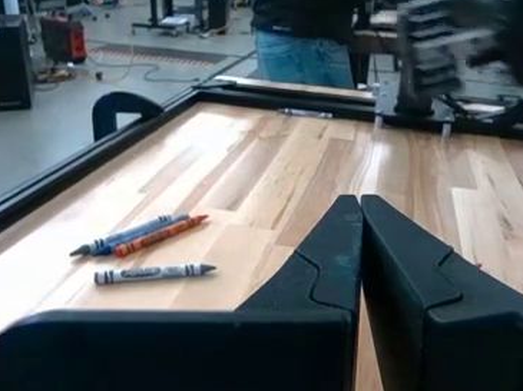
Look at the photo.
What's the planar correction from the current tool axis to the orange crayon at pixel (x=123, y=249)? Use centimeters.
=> 17.8 cm to the left, 16.9 cm down
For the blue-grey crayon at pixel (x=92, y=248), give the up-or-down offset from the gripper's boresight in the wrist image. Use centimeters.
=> 16.5 cm down
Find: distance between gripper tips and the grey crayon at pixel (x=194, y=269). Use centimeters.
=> Around 30.1 cm
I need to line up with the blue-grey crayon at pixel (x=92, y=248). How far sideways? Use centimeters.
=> 20.3 cm to the left
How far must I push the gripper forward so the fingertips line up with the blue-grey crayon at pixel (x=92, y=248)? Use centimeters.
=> Around 23.8 cm
